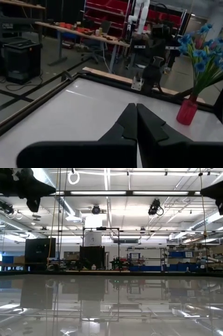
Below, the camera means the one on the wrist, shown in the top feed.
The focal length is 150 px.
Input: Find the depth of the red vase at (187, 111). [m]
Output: Roughly 0.569m from the viewpoint.
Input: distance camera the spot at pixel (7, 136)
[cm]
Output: Somewhere near 40.3cm.
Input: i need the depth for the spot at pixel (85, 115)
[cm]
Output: That's 53.9cm.
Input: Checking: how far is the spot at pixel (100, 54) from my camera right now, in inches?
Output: That's 161.0in.
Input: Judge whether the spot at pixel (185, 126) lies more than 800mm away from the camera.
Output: No
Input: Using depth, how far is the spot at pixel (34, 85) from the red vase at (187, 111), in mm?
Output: About 2414mm, straight-line.
